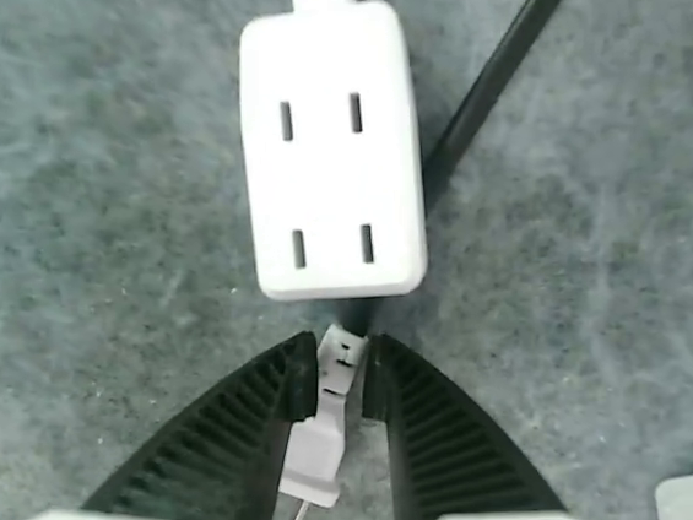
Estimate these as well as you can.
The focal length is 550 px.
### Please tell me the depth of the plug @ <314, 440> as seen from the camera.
126 millimeters

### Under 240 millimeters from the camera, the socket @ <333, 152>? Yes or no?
yes

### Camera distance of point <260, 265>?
101 millimeters

